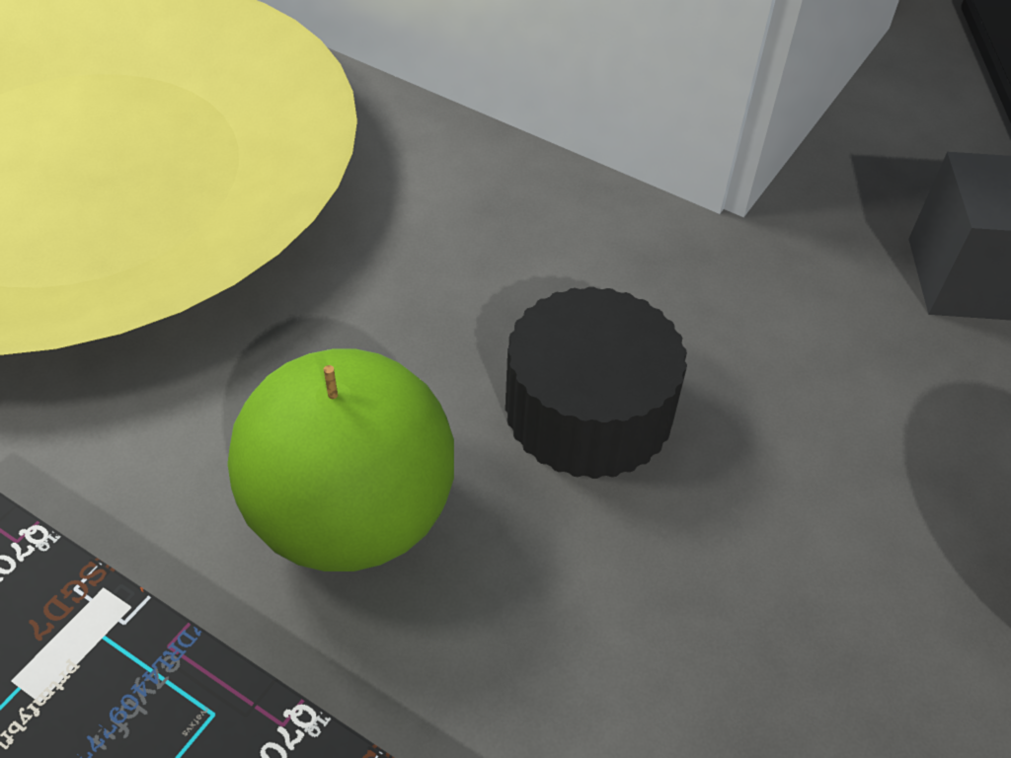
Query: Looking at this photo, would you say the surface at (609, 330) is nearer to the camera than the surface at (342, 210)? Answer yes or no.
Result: yes
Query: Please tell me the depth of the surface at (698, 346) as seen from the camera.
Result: The camera is 34.7cm from the surface at (698, 346).
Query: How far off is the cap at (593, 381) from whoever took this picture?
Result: Somewhere near 30.0cm.
